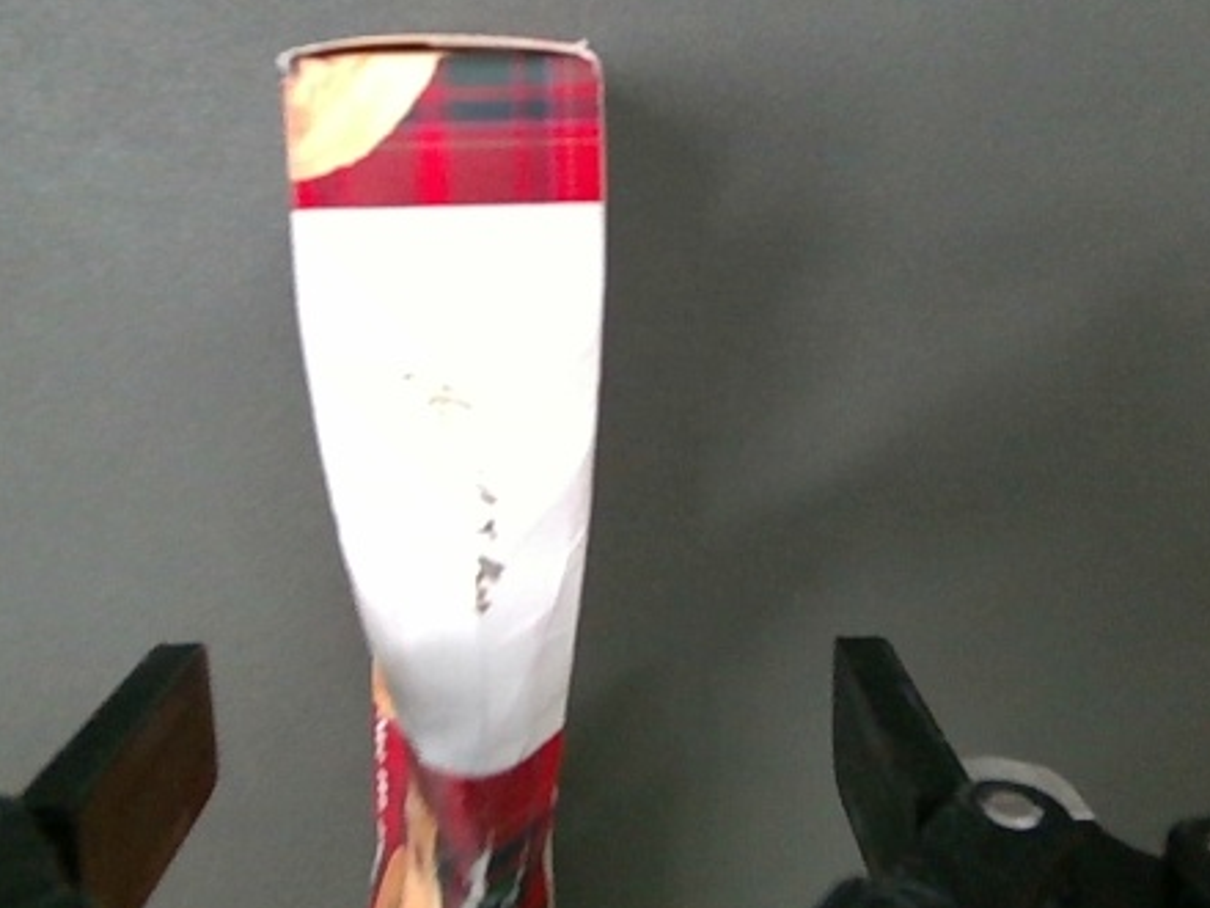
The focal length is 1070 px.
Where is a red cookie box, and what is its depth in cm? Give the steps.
Position in the image: (455, 455)
Opposite edges: (332, 501), (593, 484)
Span in pixels = sqrt((593 - 332)^2 + (501 - 484)^2) = 262 px
True span ≈ 3.2 cm
Distance = focal length * true span / span in pixels = 1070 * 3.2 / 262 = 13.1 cm
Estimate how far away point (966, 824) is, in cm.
10.1
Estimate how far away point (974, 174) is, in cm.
21.3
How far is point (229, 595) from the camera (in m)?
0.23
